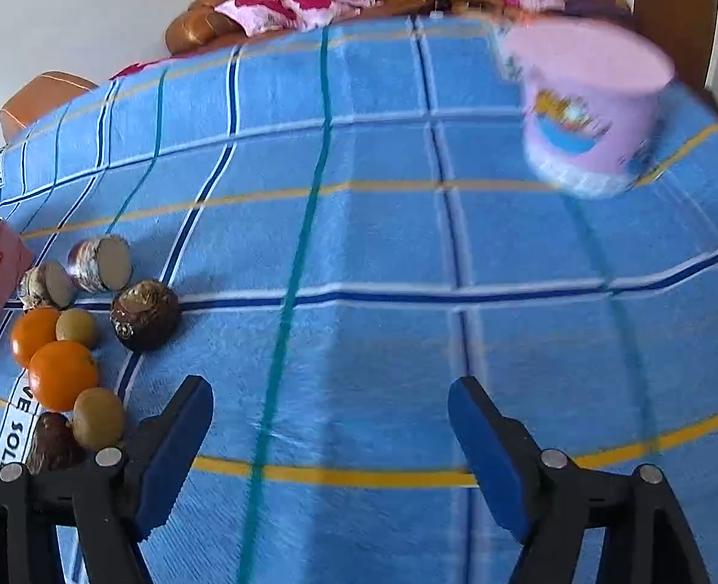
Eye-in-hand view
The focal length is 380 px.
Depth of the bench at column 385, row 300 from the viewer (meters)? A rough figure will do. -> approx. 0.16 meters
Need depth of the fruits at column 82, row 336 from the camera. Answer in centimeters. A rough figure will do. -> approx. 15 centimeters
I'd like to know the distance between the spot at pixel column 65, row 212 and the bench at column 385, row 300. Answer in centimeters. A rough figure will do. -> approx. 31 centimeters
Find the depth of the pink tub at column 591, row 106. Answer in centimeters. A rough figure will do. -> approx. 15 centimeters
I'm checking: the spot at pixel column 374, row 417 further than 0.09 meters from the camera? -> yes
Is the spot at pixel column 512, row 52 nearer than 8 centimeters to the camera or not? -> no
